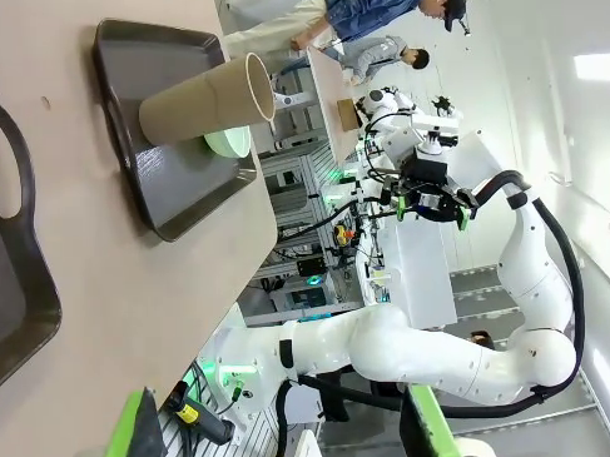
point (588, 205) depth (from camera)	318.9 centimetres
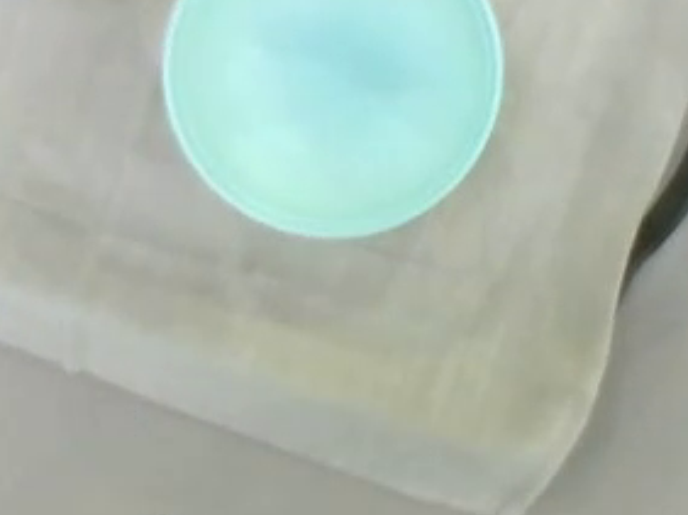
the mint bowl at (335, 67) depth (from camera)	30.8 centimetres
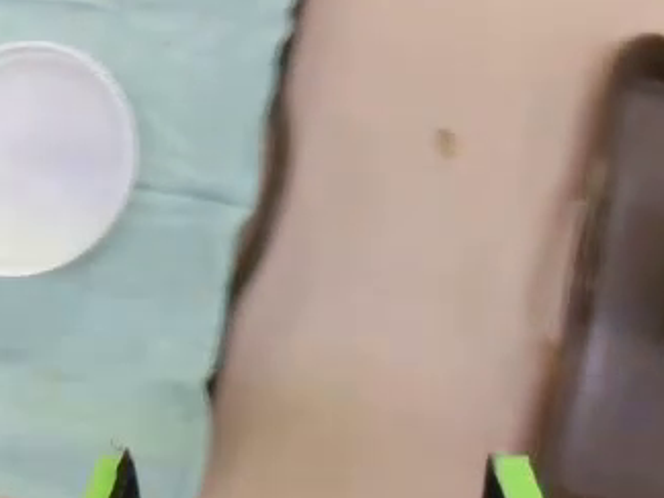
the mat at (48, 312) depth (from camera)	37.2 centimetres
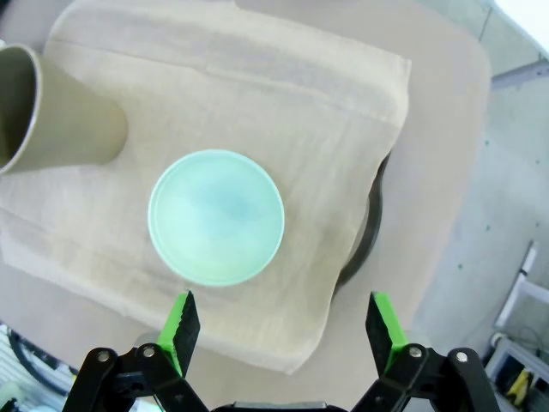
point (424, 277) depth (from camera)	32.9 centimetres
